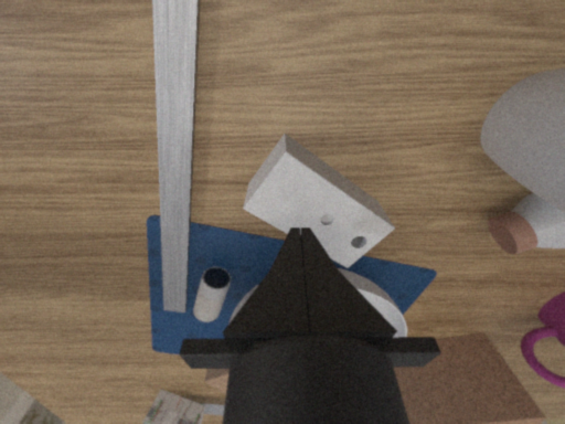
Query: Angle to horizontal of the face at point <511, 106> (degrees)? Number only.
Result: 81
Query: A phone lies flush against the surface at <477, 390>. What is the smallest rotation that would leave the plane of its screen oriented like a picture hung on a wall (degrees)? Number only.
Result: 0
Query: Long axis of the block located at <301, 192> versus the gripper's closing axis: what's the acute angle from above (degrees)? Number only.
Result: 36
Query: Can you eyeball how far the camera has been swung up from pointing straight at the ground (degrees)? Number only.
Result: 33
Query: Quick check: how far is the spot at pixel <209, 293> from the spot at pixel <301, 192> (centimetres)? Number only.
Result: 13.0
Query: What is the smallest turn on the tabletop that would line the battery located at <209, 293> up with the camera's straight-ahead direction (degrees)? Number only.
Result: 20
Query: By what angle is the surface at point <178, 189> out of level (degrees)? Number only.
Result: 0
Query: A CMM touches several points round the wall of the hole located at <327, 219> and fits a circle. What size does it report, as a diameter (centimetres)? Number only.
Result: 0.9
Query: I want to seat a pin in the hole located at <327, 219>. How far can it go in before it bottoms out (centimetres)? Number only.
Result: 0.3
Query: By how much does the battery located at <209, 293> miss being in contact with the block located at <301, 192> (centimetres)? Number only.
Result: 8.7
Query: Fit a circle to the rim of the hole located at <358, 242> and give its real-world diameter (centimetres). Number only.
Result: 1.1
